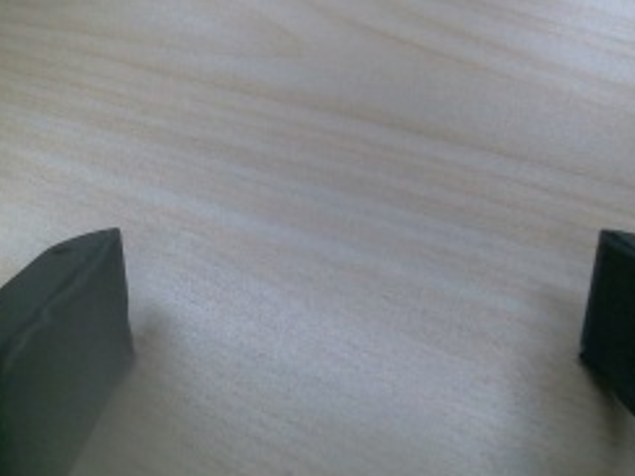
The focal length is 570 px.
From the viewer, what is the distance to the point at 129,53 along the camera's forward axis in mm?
137

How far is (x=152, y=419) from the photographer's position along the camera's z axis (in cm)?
10.0

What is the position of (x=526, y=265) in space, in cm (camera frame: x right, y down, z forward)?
(4.1, 0.5, 11.4)

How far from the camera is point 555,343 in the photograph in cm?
10.7

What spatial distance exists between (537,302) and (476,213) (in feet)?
0.070

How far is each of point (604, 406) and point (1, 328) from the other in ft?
0.318

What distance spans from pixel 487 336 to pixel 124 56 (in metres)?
0.105

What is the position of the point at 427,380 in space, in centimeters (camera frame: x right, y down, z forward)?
(2.0, 2.6, 10.4)

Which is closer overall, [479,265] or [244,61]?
[479,265]

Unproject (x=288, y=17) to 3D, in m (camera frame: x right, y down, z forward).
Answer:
(-0.007, -0.056, 0.143)

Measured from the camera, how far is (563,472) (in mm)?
97

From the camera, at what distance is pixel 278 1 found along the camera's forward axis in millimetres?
145

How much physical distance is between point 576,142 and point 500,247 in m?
0.033

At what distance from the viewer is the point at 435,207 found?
0.391 feet

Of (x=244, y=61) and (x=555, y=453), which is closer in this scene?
(x=555, y=453)

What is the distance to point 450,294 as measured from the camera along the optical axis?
0.364ft

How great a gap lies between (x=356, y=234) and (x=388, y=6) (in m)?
0.066

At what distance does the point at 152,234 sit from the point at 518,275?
2.91 inches

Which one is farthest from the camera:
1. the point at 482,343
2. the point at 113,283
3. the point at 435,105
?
the point at 435,105

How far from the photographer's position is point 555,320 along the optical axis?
4.28 inches

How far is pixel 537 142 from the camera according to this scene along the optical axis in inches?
4.98

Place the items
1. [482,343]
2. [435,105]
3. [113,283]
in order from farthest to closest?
[435,105] → [482,343] → [113,283]

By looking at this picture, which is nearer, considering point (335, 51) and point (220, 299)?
point (220, 299)
